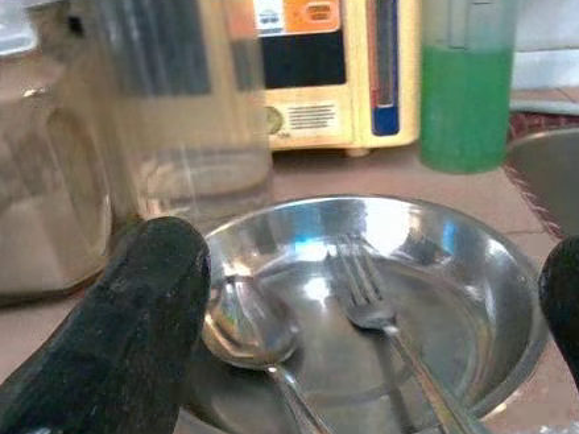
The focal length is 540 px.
how far is the steel dish at (482, 315) from the surface at (89, 50) in real life
Answer in cm.
approx. 22.1 centimetres

How far from the camera would you say the surface at (199, 246) is? Answer in cm.
approx. 9.4 centimetres

depth from camera for the fork at (372, 301)
Answer in cm.
approx. 24.7 centimetres

Which one is closer to the lens, the steel dish at (482, 315) or the surface at (89, 50), in this image?
the steel dish at (482, 315)

Estimate the true distance between the spoon at (244, 326) and the fork at (372, 301). Answer in cm.
approx. 6.1 centimetres

